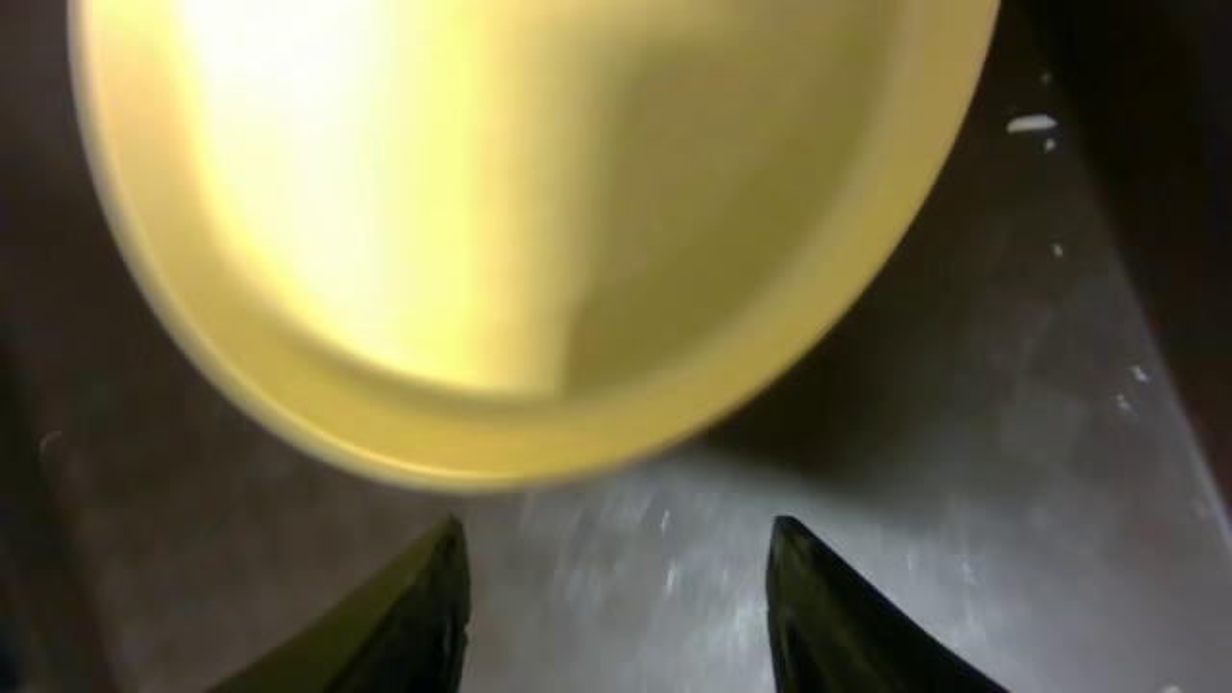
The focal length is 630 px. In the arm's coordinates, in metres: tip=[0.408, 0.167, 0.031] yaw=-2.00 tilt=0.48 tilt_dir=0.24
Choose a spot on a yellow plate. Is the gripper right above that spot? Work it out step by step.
Yellow plate: pixel (503, 220)
Spot straight below the gripper: (665, 500)
Error right in the picture ≈ -0.036 m
Error up in the picture ≈ 0.059 m
Picture right, in the arm's axes = (cos(yaw), sin(yaw)) = (cos(-2.00), sin(-2.00)) = (-0.416, -0.909)
Picture up, in the arm's axes = (-sin(yaw), cos(yaw)) = (0.909, -0.416)
Move = error right × picture right + error up × picture up = -0.036 × (-0.416, -0.909) + 0.059 × (0.909, -0.416) = (0.069, 0.008) m
New position = tip + move = (0.408, 0.167) + (0.069, 0.008) = (0.477, 0.175) m
Length of the move = √(0.069² + 0.008²) = 0.069 m
Lined up (within 0.02 m)? 0.069 ≥ 0.02, so no
